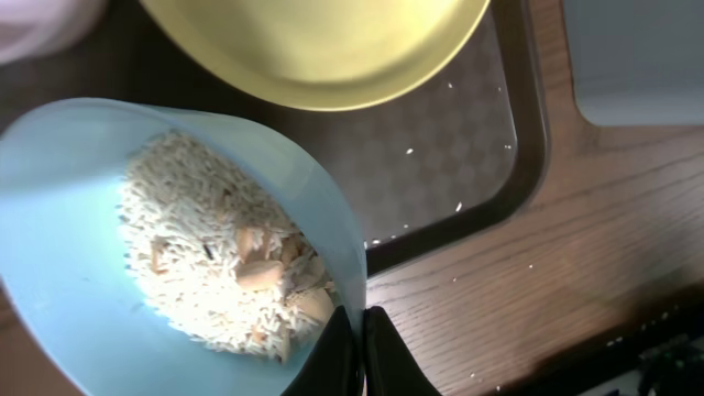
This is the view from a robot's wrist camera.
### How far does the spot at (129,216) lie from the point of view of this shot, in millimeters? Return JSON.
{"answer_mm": 133}

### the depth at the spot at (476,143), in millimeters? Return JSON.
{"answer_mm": 221}

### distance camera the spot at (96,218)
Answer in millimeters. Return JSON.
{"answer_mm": 128}

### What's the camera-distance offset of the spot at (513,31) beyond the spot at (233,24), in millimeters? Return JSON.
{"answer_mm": 30}

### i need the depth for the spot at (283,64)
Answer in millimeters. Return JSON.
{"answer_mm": 187}

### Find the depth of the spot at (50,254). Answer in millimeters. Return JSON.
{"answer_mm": 119}

